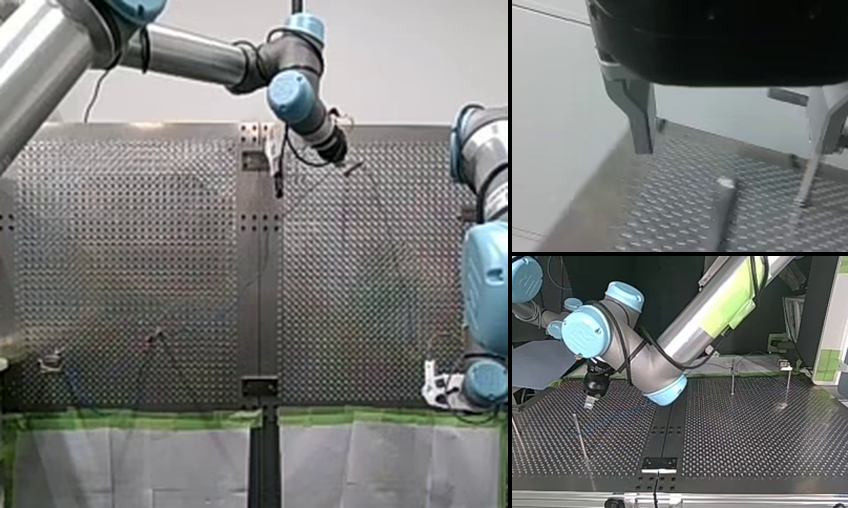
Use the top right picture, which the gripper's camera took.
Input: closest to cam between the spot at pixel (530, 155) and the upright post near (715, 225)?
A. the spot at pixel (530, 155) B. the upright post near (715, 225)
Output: B
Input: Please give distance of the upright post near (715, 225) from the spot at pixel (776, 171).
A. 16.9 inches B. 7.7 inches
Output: A
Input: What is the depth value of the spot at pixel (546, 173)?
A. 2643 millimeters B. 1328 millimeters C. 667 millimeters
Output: B
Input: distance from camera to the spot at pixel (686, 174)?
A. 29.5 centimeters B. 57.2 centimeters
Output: B
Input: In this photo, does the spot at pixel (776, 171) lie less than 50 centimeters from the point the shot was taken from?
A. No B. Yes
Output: A
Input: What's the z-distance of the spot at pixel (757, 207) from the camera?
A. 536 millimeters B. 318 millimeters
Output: A
